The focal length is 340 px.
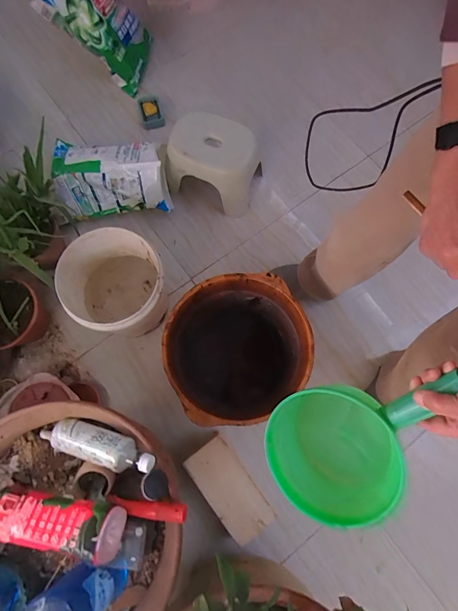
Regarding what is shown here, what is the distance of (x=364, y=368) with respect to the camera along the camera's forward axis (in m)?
1.094

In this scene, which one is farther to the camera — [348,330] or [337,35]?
[337,35]

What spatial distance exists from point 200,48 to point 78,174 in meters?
0.808

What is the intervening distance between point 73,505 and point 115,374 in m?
0.505

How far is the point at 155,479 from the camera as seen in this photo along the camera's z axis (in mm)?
632

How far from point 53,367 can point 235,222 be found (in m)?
0.756

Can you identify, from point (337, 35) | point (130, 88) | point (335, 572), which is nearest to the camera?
point (335, 572)

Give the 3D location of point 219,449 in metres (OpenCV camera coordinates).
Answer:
(-0.025, 0.379, 0.903)

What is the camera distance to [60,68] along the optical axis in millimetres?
1305

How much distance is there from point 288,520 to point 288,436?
55.7cm

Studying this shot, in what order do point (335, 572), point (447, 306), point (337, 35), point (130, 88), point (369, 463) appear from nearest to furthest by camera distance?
point (369, 463), point (335, 572), point (447, 306), point (130, 88), point (337, 35)

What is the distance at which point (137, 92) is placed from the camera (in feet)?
4.362

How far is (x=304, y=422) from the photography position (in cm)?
54.4

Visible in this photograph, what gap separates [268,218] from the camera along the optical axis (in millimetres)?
1198

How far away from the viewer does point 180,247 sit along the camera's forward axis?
3.865 ft

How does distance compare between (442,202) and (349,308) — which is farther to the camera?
(349,308)

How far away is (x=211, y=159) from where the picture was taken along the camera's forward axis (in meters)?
1.055

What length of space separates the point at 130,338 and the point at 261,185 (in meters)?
0.681

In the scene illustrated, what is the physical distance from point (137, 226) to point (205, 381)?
58.2cm

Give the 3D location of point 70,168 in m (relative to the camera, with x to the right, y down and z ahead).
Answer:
(-0.496, -0.431, 1.071)

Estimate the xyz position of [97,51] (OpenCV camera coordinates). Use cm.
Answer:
(-47.4, -91.6, 123.5)

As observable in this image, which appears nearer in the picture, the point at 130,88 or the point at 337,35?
the point at 130,88

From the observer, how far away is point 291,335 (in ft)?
3.175
